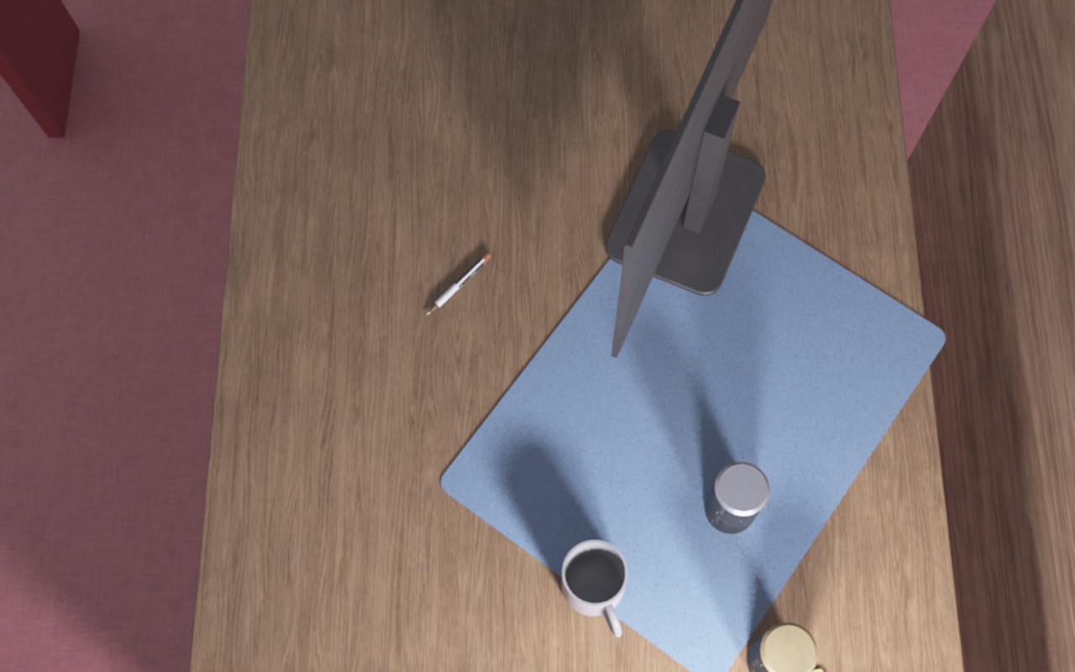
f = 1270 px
Edge to edge, the can @ (736,497) spans 0.2 feet.
The actual distance between the pen @ (460,281) and the can @ (736,497) is close to 1.6 feet.
From the lens, the can @ (736,497) is about 5.0 feet away.
